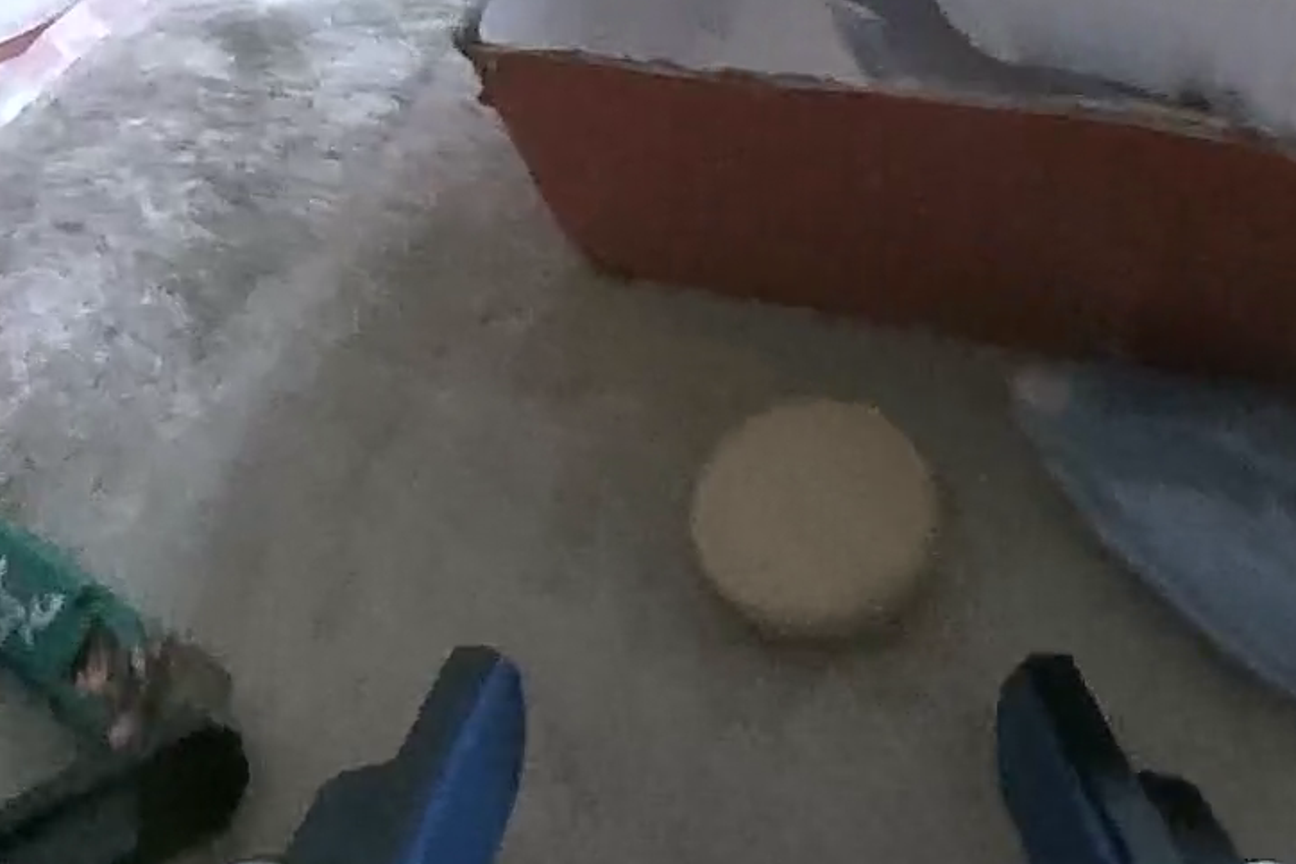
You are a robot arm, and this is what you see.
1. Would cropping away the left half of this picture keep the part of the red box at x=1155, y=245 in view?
Yes.
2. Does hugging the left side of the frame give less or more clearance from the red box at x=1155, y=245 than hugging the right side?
More.
